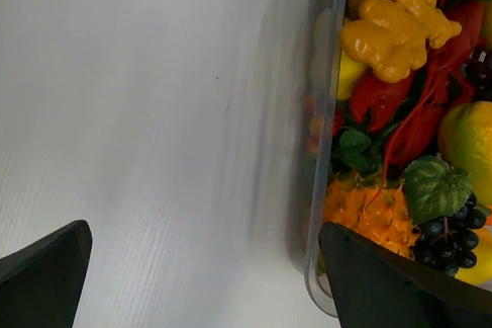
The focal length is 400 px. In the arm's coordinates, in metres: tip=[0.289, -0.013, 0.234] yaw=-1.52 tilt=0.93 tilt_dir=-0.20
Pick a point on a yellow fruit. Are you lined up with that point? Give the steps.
Yellow fruit: at (481, 135)
Spot straight below the gripper: (130, 205)
Offset right in the picture ≈ 0.280 m
Offset up in the picture ≈ 0.066 m
Picture right, in the arm's axes = (cos(yaw), sin(yaw)) = (cos(-1.52), sin(-1.52)) = (0.051, -0.999)
Picture up, in the arm's axes = (-sin(yaw), cos(yaw)) = (0.999, 0.051)
Move = offset right × picture right + offset up × picture up = 0.280 × (0.051, -0.999) + 0.066 × (0.999, 0.051) = (0.080, -0.276) m
Goal = tip + move = (0.289, -0.013) + (0.080, -0.276) = (0.369, -0.289) m
Length of the move = √(0.080² + (-0.276)²) = 0.287 m
Lined up (within 0.02 m)? 0.287 ≥ 0.02, so no
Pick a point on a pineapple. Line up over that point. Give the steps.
Pineapple: at (380, 219)
Spot straight below the gripper: (130, 205)
Offset right in the picture ≈ 0.195 m
Offset up in the picture ≈ -0.007 m
Picture right, in the arm's axes = (cos(yaw), sin(yaw)) = (cos(-1.52), sin(-1.52)) = (0.051, -0.999)
Picture up, in the arm's axes = (-sin(yaw), cos(yaw)) = (0.999, 0.051)
Move = offset right × picture right + offset up × picture up = 0.195 × (0.051, -0.999) + (-0.007) × (0.999, 0.051) = (0.003, -0.195) m
Goal = tip + move = (0.289, -0.013) + (0.003, -0.195) = (0.292, -0.208) m
Length of the move = √(0.003² + (-0.195)²) = 0.195 m
Lined up before moving (within 0.02 m)? 0.195 ≥ 0.02, so no
